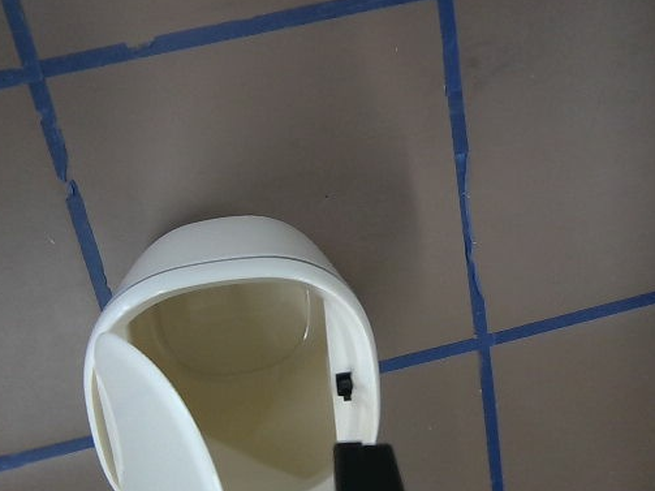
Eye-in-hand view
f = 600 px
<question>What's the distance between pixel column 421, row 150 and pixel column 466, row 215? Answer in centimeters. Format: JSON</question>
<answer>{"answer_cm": 5.5}</answer>
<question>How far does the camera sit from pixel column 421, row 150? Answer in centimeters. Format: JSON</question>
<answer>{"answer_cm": 38.9}</answer>
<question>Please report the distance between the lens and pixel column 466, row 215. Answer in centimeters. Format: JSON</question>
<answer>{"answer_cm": 40.6}</answer>
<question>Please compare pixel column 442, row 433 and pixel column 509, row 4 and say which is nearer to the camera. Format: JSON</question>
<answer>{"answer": "pixel column 509, row 4"}</answer>
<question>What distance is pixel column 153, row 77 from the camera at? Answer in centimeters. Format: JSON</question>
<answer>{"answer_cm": 35.1}</answer>
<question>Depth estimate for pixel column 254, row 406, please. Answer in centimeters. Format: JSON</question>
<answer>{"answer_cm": 37.9}</answer>
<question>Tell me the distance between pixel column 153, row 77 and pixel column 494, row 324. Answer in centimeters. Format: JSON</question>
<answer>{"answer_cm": 28.1}</answer>
